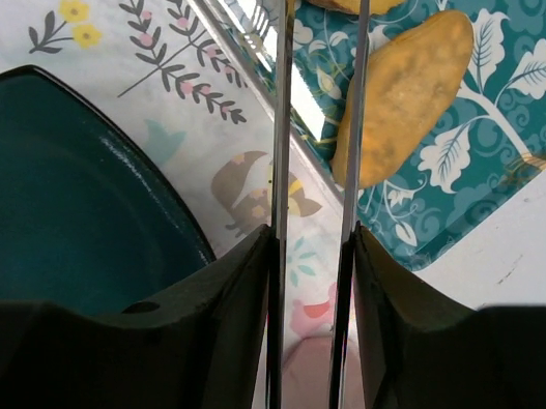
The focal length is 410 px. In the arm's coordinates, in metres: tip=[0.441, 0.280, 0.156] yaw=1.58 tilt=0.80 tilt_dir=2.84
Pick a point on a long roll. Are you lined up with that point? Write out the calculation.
Long roll: pixel (405, 98)
Where the gripper would land if lowered straight down: (262, 186)
Offset right in the picture ≈ 0.084 m
Offset up in the picture ≈ 0.057 m
Picture right, in the arm's axes = (cos(yaw), sin(yaw)) = (cos(1.58), sin(1.58)) = (-0.009, 1.000)
Picture up, in the arm's axes = (-sin(yaw), cos(yaw)) = (-1.000, -0.009)
Move = offset right · picture right + offset up · picture up = 0.084 · (-0.009, 1.000) + 0.057 · (-1.000, -0.009) = (-0.058, 0.083) m
New position = tip + move = (0.441, 0.280) + (-0.058, 0.083) = (0.383, 0.363) m
Distance to move = √((-0.058)² + 0.083²) = 0.101 m
Lined up (within 0.02 m)? 0.101 ≥ 0.02, so no
